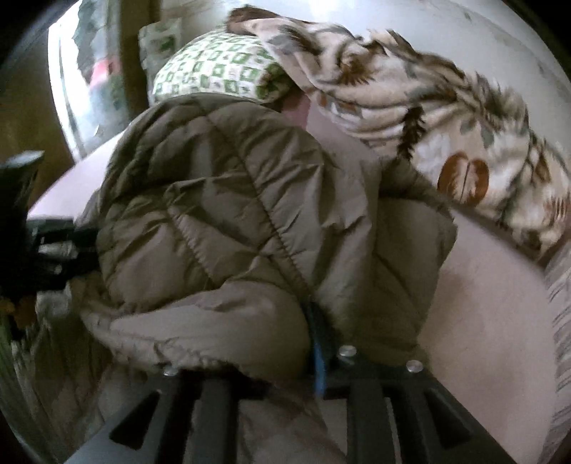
What's the camera's distance to the blanket at pixel (446, 132)? Around 29.8 cm.
Now find how far the surface at (354, 377) is from the surface at (223, 82). Around 56.7 cm.
